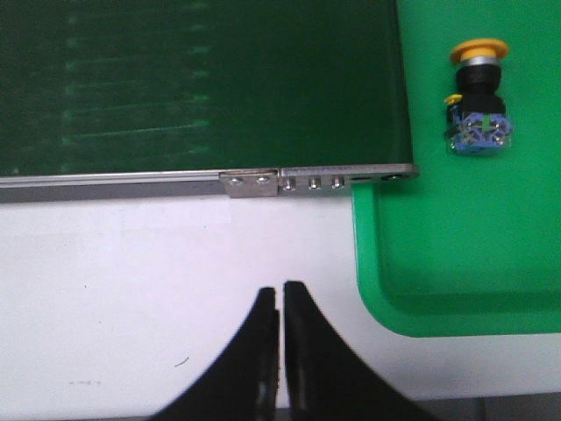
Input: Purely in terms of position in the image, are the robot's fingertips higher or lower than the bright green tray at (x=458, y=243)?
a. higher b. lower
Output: b. lower
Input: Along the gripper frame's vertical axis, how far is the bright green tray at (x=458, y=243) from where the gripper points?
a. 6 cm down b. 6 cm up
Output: a. 6 cm down
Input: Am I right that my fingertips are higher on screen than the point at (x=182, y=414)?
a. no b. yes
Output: b. yes
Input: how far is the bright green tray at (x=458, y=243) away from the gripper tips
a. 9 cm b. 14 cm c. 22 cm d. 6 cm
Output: c. 22 cm
